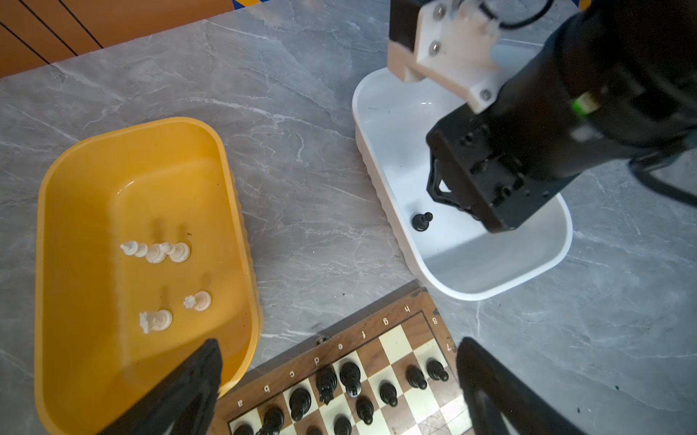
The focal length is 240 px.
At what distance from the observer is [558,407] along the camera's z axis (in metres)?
0.249

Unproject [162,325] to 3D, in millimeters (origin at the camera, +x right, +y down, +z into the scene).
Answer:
(-176, 105, 244)

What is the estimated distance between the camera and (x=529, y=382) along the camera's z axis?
0.833 ft

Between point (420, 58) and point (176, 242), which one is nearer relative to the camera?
point (420, 58)

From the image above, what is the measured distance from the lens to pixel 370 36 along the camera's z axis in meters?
0.380

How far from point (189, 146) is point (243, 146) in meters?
0.060

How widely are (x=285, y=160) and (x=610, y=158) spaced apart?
0.282 metres

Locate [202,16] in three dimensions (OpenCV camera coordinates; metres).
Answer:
(-0.216, -0.289, 0.385)

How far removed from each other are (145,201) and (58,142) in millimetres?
147

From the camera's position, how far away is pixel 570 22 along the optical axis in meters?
0.097

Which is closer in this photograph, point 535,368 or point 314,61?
point 535,368

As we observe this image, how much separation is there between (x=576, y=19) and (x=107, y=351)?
1.282ft

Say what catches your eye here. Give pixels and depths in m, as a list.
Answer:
- white bracket (452, 49): 0.150 m

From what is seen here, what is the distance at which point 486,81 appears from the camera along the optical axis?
0.426 ft

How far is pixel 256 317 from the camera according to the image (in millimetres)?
198

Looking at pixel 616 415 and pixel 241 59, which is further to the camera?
pixel 241 59

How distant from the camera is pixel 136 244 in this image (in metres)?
0.233

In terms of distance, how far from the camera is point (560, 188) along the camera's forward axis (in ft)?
0.424
